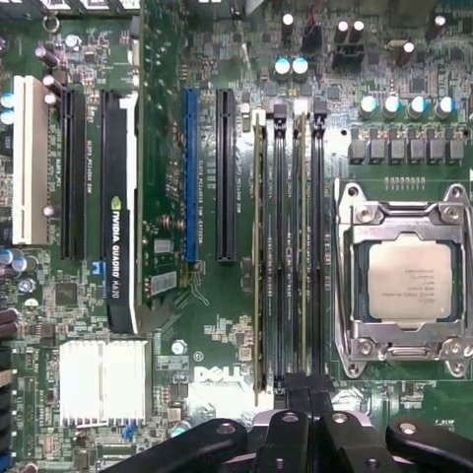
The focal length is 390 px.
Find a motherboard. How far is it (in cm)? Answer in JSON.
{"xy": [215, 325], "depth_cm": 20.8}
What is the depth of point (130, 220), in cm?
14.0
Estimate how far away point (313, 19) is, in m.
0.193
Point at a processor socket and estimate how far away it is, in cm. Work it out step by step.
Position in the image: (410, 281)
Opposite edges: (408, 202), (408, 360)
Span in pixels = 360 − 202 = 158 px
Real span ≈ 8.2 cm
Depth = focal length × real span ÷ span in pixels = 390 × 8.2 ÷ 158 = 20.2 cm
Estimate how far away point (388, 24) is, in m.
0.211
